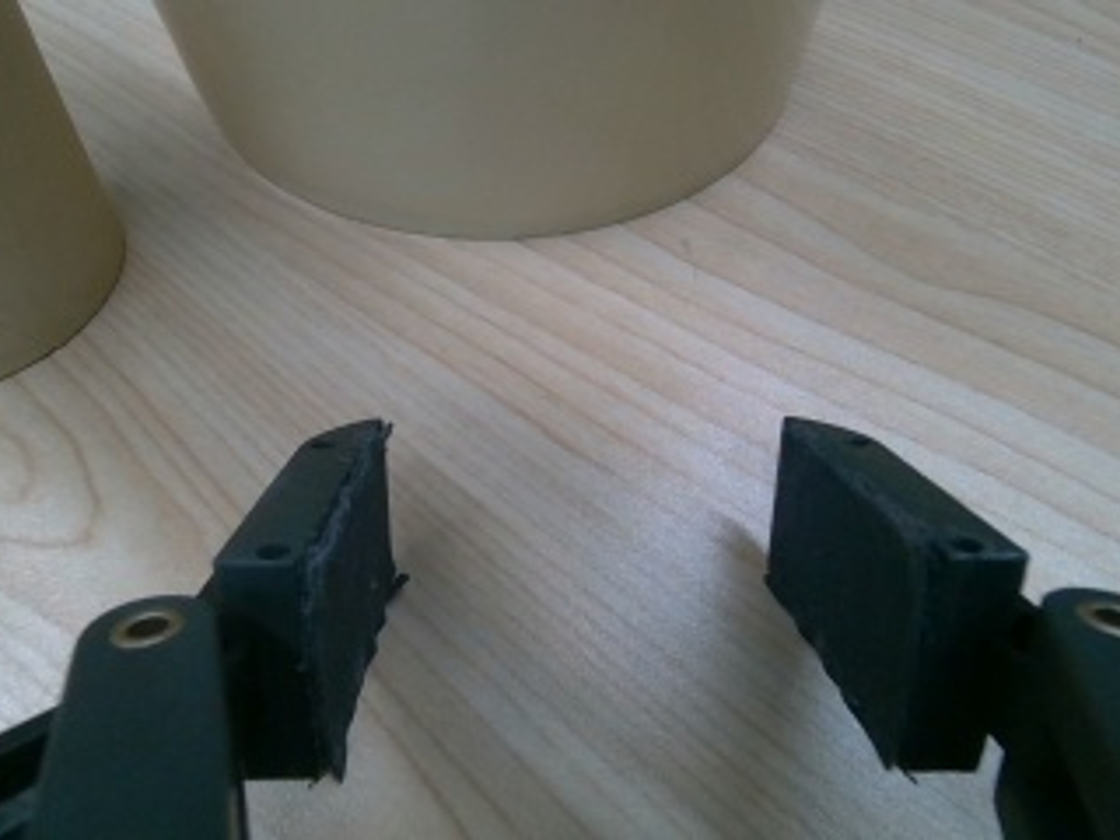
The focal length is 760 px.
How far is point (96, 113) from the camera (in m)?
0.161
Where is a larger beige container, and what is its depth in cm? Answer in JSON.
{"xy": [467, 117], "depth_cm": 12.1}
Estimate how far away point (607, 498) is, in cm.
11.5
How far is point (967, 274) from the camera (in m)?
0.139
